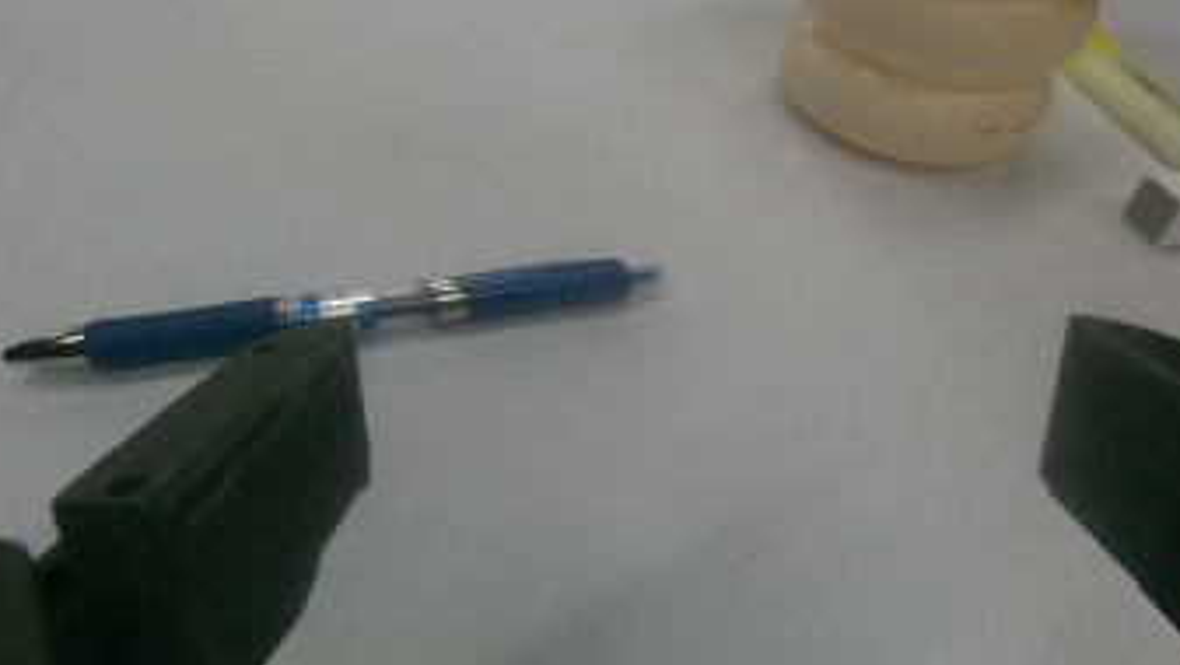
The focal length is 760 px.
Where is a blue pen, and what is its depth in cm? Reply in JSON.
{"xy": [120, 344], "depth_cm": 16.7}
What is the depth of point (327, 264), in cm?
20.5
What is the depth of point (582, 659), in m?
0.137
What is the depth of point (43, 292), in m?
0.186
